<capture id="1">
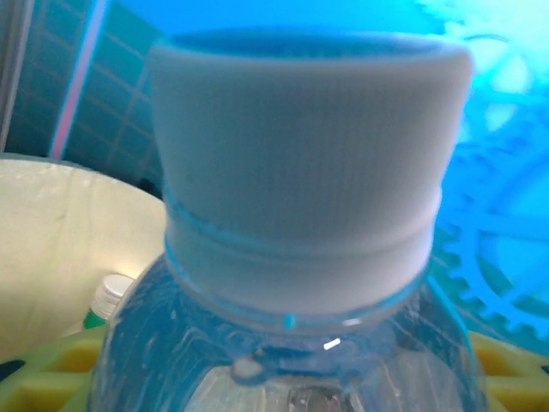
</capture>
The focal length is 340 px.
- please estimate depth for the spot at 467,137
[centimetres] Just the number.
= 31.3
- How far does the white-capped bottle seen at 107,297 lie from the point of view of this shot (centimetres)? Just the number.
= 31.1
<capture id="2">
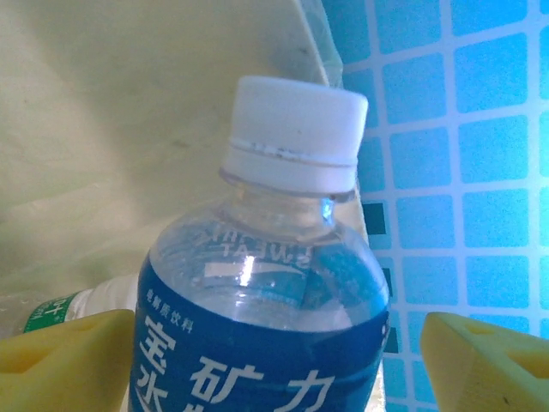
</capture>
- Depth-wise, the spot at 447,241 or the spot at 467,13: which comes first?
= spot at 467,13
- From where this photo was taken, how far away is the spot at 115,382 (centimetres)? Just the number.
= 8.2
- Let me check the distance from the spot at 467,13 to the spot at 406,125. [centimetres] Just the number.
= 5.9
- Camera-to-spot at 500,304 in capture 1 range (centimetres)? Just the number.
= 38.7
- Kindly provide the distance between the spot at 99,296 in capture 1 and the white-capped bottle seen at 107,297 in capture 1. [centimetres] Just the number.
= 0.9
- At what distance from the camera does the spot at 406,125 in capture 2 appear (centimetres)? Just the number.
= 18.6
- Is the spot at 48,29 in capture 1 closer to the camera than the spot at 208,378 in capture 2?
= No
